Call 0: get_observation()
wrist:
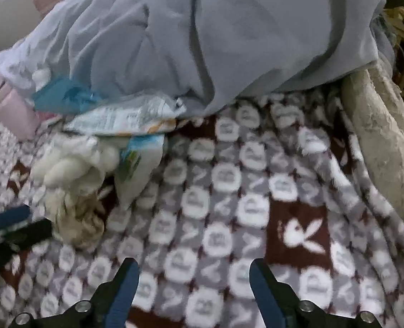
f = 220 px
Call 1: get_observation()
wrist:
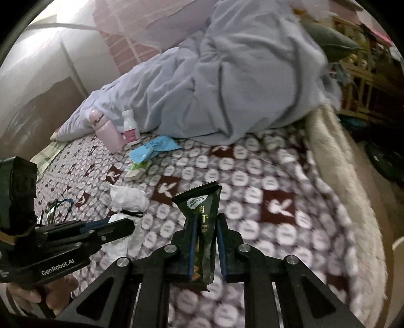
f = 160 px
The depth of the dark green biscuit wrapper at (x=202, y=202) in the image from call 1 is one hundred twenty millimetres.
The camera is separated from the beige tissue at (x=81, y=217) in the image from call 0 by one hundred seventy millimetres.
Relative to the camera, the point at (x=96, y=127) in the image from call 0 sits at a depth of one hundred eighty-three millimetres.
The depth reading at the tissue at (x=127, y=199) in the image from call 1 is one hundred fifty millimetres.
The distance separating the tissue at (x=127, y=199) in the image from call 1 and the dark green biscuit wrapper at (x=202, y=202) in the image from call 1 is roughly eighty-four millimetres.
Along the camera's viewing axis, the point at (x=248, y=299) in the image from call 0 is one hundred eighteen millimetres out.
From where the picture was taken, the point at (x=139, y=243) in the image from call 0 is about one hundred sixty-nine millimetres away.
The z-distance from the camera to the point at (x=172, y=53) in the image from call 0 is two hundred five millimetres.
